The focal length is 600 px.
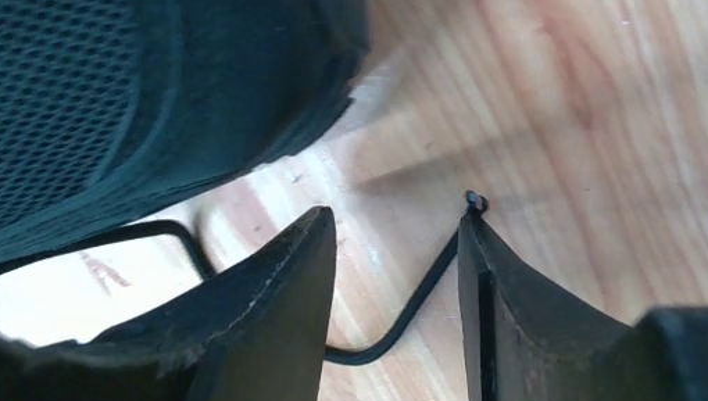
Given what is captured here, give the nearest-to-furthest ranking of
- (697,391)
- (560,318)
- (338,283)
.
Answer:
(697,391) → (560,318) → (338,283)

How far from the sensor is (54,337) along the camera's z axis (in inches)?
9.31

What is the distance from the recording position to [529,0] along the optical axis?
0.403 feet

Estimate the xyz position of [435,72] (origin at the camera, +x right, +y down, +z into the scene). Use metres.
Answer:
(0.019, -0.030, 0.138)

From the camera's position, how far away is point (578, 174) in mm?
140

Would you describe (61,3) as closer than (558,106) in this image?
Yes

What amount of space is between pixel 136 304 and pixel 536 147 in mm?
146

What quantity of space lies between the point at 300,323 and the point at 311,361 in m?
0.01

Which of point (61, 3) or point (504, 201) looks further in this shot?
point (504, 201)

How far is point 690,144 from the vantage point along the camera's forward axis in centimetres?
12.8

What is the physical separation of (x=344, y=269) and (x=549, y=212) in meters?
0.06

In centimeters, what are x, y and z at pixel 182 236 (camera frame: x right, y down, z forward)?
(-5.1, 1.0, 18.8)

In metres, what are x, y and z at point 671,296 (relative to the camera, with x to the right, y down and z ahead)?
(0.083, 0.025, 0.150)

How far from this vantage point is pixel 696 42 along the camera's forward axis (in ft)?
0.38

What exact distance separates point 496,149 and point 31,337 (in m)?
0.19

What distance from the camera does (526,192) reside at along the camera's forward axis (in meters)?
0.15

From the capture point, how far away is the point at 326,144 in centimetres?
15.7

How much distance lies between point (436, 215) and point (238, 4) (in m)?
0.09

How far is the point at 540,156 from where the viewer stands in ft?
0.46

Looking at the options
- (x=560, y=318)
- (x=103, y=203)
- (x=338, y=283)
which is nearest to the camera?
(x=560, y=318)

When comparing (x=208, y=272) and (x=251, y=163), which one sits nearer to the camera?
(x=251, y=163)

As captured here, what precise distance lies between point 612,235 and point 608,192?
1.3 cm

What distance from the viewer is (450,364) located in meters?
0.18
